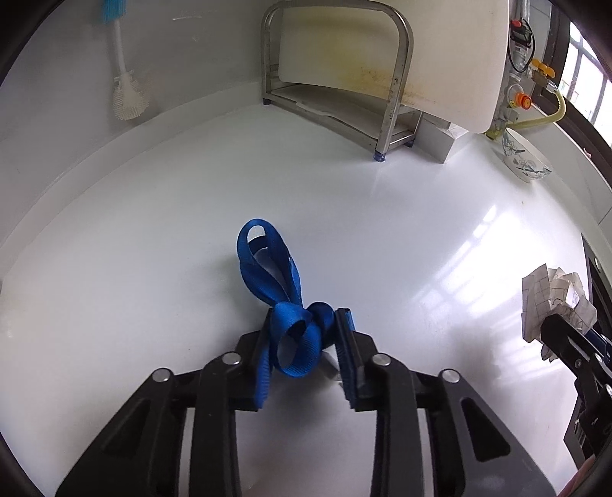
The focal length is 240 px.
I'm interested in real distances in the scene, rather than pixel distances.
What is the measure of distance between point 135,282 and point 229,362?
11.8 centimetres

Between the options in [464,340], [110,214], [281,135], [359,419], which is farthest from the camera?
[281,135]

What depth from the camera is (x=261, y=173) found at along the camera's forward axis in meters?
0.204

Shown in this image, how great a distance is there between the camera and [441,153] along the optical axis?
0.771 ft

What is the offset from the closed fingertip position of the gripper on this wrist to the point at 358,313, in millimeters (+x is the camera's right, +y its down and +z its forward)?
(32, 0, 6)

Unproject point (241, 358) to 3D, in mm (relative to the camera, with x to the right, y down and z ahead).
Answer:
(-24, 37, 78)

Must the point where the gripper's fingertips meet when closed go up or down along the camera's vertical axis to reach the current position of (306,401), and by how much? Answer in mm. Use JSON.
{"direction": "down", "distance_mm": 42}

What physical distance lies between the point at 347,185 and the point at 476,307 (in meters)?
0.149

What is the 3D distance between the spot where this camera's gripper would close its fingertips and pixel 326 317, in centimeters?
2.2

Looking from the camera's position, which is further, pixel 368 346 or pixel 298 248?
pixel 298 248

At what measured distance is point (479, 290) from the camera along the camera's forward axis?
14.8 centimetres

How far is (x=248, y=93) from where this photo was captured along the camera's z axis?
28.2 cm

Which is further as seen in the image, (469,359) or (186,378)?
(469,359)

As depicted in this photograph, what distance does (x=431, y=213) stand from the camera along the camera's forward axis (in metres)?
0.189

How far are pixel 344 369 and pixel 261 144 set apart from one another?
9.18 inches

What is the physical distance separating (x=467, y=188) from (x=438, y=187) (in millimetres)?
51

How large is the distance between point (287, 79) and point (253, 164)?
160 mm

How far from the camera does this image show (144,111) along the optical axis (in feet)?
0.644

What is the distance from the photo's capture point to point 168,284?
13.9 cm

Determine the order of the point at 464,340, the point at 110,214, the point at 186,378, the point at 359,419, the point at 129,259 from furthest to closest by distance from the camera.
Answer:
the point at 110,214, the point at 129,259, the point at 464,340, the point at 359,419, the point at 186,378

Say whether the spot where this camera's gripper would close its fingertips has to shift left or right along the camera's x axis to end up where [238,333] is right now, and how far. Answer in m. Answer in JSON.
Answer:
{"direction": "left", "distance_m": 0.039}

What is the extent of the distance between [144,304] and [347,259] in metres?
0.144

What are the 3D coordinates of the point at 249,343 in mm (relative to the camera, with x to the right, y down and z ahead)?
(-24, 36, 91)

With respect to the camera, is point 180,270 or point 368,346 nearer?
point 368,346

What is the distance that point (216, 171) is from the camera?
20.5 centimetres

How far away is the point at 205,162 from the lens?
214 millimetres

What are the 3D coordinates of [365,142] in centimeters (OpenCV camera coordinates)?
(6.4, -12.5, 22.9)
